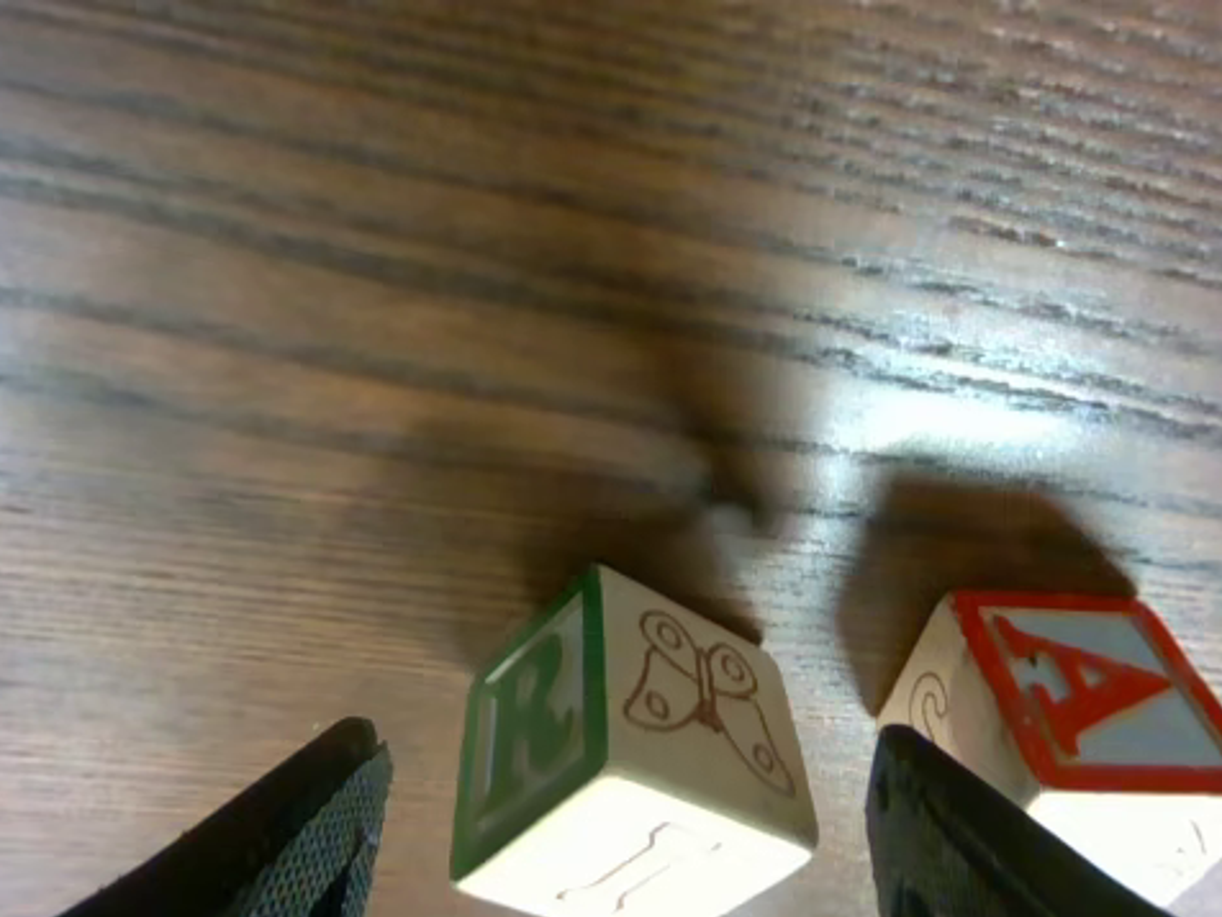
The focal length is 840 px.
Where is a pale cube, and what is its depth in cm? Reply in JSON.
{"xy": [637, 818], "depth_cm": 8.5}
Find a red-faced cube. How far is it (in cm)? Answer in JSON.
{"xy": [1053, 689], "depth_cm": 9.6}
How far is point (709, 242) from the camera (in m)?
0.080
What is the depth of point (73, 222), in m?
0.076
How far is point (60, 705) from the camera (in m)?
0.116
